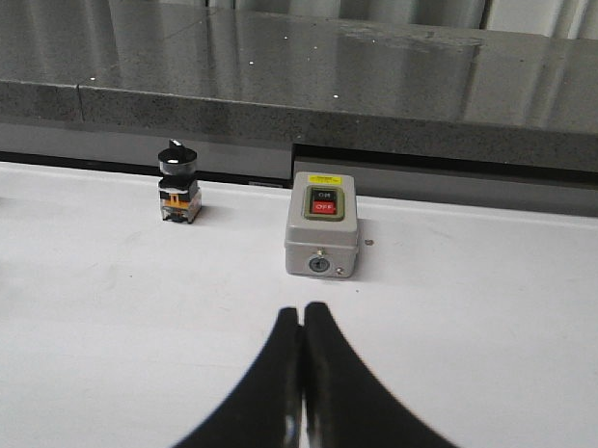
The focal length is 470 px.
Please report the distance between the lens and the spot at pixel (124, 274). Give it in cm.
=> About 38.3 centimetres
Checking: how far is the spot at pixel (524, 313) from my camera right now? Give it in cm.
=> About 37.2 centimetres
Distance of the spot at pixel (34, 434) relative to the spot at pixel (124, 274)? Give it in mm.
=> About 142 millimetres
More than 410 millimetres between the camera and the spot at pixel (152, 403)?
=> No
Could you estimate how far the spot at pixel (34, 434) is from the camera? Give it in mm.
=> About 262 millimetres
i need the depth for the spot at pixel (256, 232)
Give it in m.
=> About 0.446 metres
